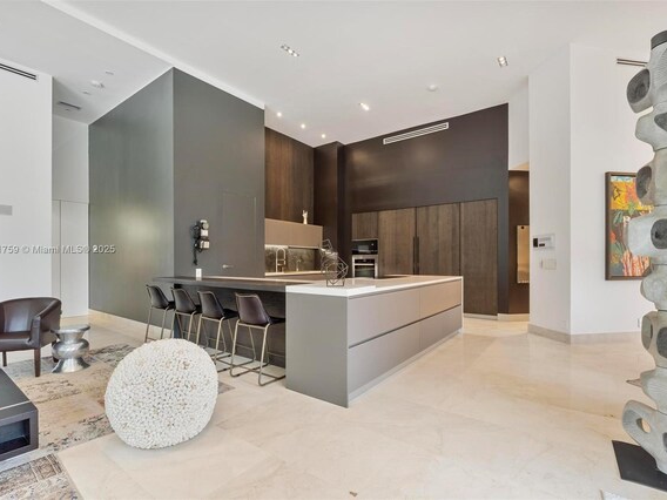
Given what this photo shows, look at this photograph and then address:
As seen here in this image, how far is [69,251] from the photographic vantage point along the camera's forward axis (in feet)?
23.9

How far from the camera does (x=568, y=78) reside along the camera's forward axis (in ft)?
16.2

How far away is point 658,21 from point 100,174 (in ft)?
32.0

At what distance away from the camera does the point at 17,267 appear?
200 inches

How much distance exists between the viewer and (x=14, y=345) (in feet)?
11.9

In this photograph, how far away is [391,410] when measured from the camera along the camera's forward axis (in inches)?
110

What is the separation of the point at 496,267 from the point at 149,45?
7122 millimetres

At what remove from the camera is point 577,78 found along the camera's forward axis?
4.95 meters

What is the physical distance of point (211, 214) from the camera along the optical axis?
5.84 meters

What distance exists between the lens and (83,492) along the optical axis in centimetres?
186

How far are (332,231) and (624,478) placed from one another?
7485mm

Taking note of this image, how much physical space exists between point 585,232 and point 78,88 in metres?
8.75

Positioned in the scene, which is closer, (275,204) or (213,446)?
(213,446)

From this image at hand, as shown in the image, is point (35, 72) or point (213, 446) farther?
point (35, 72)

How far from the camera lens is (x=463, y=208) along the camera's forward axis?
717 cm

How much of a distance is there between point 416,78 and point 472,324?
4.68 metres

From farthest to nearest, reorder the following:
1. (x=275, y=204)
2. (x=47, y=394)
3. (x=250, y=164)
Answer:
(x=275, y=204) → (x=250, y=164) → (x=47, y=394)

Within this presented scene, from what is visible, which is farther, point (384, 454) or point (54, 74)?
point (54, 74)

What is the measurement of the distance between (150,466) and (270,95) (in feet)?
20.1

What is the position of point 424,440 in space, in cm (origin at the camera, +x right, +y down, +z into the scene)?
(63, 133, 231)

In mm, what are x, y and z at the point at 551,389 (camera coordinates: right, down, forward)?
(2124, 1357, 3209)

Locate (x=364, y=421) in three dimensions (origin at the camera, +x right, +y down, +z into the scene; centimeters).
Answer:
(24, 134, 259)

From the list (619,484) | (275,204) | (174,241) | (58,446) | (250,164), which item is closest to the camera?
(619,484)
